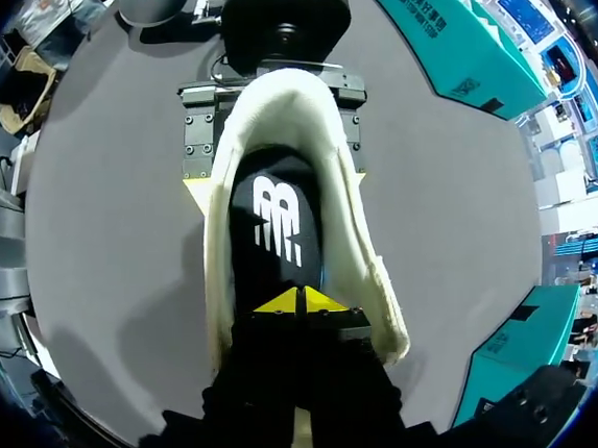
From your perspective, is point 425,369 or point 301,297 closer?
point 301,297

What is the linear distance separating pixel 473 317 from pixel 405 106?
0.300 meters

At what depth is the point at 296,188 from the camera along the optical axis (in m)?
0.132

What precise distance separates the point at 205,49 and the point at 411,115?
26.7 cm

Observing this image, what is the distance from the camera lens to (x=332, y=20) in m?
0.073

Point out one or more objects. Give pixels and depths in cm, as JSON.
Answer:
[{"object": "black insole", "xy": [277, 230], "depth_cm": 12.9}]

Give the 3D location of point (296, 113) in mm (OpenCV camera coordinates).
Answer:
(-1, -46, 83)

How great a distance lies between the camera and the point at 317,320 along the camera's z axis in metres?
0.085

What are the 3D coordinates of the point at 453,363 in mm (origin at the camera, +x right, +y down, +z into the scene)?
(213, 199, 205)

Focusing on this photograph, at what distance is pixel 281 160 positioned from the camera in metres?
0.129

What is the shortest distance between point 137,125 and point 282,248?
0.194 m

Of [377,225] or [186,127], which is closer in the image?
[186,127]

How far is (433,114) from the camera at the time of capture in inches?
9.24

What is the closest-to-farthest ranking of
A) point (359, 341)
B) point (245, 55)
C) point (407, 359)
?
point (359, 341), point (245, 55), point (407, 359)

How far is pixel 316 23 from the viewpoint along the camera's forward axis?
0.246 feet

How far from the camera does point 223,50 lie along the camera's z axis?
0.188m

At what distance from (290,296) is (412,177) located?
18.6 cm

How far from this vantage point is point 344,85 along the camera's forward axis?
127 millimetres
